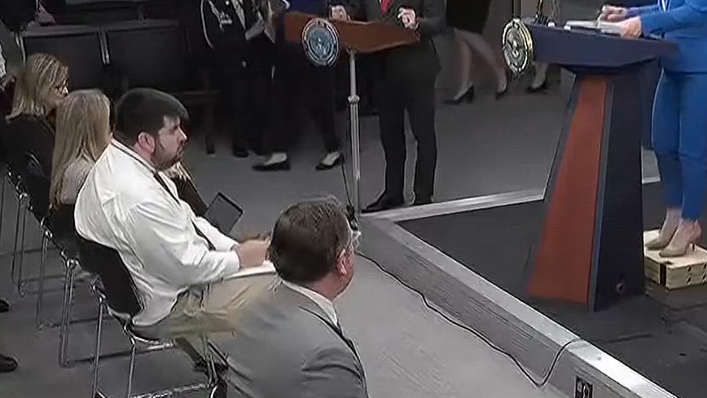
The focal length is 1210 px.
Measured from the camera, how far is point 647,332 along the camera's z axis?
4.85 m

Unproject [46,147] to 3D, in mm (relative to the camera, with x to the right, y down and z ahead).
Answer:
(-1371, -227, 5664)

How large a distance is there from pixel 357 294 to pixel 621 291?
1.33 meters

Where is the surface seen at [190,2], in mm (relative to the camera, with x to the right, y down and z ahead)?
(-1267, -1538, 9824)

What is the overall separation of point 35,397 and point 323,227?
2545mm

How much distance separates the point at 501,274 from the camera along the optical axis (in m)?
5.58

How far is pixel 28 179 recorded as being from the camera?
18.0 feet

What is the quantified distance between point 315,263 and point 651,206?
413 cm

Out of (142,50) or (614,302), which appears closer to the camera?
(614,302)

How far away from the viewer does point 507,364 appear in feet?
16.3

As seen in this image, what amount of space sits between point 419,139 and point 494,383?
235 centimetres

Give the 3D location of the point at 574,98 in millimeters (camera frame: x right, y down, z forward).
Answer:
(941, -429, 5122)

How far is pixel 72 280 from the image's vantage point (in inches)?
228

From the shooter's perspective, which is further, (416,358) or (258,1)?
(258,1)

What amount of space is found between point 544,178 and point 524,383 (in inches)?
126

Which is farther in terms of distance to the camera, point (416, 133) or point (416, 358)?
point (416, 133)

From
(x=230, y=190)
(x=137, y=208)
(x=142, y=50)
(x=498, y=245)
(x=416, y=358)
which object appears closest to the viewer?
(x=137, y=208)

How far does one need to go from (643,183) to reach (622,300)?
1767 millimetres

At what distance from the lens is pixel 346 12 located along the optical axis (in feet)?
21.8

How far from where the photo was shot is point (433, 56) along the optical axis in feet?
22.2

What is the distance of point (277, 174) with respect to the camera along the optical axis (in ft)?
26.6

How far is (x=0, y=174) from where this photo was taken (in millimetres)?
8192

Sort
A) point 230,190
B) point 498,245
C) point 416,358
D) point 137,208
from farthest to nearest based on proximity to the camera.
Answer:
point 230,190 → point 498,245 → point 416,358 → point 137,208
